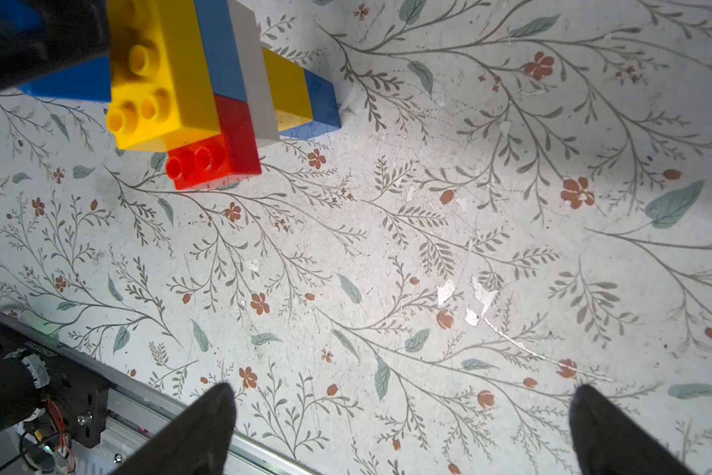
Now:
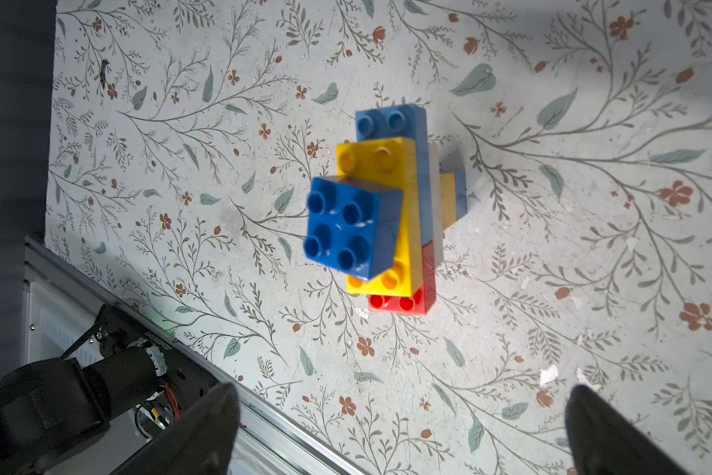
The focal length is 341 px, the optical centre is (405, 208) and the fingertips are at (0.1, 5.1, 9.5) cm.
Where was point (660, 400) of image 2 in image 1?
[555, 293]
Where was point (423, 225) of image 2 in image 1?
[216, 66]
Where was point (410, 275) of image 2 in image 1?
[180, 105]
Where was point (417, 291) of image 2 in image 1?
[209, 139]
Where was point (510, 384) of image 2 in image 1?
[409, 311]
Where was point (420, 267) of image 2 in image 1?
[214, 113]
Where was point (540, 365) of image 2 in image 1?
[436, 282]
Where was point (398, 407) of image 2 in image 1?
[300, 366]
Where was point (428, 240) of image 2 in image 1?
[233, 95]
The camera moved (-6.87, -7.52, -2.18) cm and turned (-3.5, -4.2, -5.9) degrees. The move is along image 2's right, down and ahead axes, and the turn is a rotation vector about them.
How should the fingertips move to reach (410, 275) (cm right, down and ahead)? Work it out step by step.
Match in image 1: (180, 105)
Lens distortion: small
Without the rotation = (180, 105) rotated by (3.5, 4.2, 5.9) degrees = (222, 66)
Disparity in y = 66 - 275 = -209 px
Pixels from centre = 66 - 208 = -142 px
Depth = (focal length · move down - pixels from centre · move ahead) / disparity = (341 · (-7.52) - (-142) · (-2.18)) / (-209) = (-2564.32 - 309.56) / (-209) = -2873.88 / (-209) = 13.8 cm
Right of the camera ≈ 0.2 cm
Down from the camera ≈ 2.5 cm
From the fingertips = (right, down, depth) - fingertips = (0.2, 2.5, 13.8) - (0.1, 5.1, 9.5) = (0.1, -2.6, 4.3) cm
Would closing now pinch that exact spot? no
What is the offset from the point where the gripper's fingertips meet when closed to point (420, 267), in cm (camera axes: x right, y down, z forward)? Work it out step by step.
Match in image 1: (214, 113)
Lens distortion: small
Without the rotation = (214, 113) rotated by (3.5, 4.2, 5.9) degrees = (254, 76)
Disparity in y = 76 - 267 = -191 px
Pixels from centre = 76 - 208 = -132 px
Depth = (focal length · move down - pixels from centre · move ahead) / disparity = (341 · (-7.52) - (-132) · (-2.18)) / (-191) = (-2564.32 - 287.76) / (-191) = -2852.08 / (-191) = 14.9 cm
Right of the camera ≈ 0.6 cm
Down from the camera ≈ 2.4 cm
From the fingertips = (right, down, depth) - fingertips = (0.6, 2.4, 14.9) - (0.1, 5.1, 9.5) = (0.5, -2.7, 5.4) cm
Would closing now pinch that exact spot? no
